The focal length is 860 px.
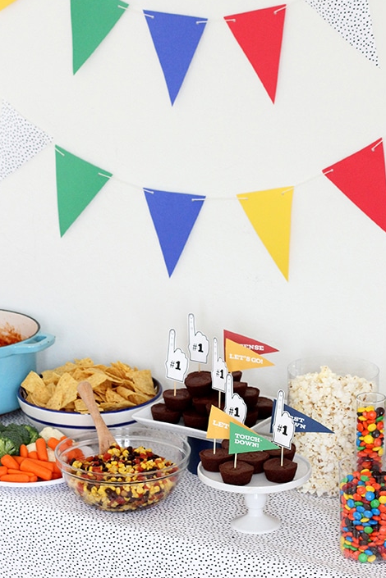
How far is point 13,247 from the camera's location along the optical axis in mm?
1899

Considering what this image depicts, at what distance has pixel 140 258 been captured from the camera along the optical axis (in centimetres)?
178

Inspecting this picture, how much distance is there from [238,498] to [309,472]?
6.8 inches

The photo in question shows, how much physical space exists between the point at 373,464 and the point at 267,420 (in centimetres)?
25

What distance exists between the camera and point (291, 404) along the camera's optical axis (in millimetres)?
1523

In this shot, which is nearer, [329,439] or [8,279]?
[329,439]

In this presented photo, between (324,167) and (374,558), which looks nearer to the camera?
(374,558)

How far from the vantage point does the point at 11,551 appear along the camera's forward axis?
147 centimetres

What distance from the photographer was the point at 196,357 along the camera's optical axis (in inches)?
62.6

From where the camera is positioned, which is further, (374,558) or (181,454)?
(181,454)

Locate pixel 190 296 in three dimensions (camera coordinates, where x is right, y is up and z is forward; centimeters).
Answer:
(0, -1, 174)

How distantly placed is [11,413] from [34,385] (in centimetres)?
15

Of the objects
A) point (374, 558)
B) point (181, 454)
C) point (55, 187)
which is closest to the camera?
point (374, 558)

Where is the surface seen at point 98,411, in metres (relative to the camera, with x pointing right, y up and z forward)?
(-0.17, -0.22, 1.56)

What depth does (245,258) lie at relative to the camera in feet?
5.50

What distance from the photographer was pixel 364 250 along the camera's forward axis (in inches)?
62.2

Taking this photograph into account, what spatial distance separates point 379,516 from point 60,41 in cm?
110

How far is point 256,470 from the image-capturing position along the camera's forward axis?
137 cm

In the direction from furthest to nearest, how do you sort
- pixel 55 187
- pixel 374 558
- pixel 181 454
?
pixel 55 187 → pixel 181 454 → pixel 374 558

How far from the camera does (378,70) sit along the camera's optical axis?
1.50 metres

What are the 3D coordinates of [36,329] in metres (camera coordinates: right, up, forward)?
(-0.33, -0.08, 1.83)

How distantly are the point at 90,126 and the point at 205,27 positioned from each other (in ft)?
1.05

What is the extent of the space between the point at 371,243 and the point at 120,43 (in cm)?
63
